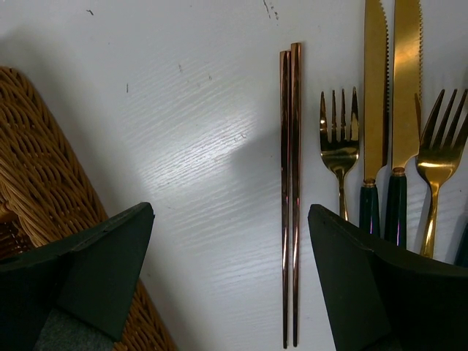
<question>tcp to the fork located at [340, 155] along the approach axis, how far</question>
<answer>4.8 centimeters</answer>
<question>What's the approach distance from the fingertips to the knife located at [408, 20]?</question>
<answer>8.9 centimeters</answer>
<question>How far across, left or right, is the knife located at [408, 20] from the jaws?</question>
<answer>right: 10.0 centimeters</answer>
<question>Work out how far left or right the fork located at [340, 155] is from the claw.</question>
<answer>right: 7.1 centimeters</answer>
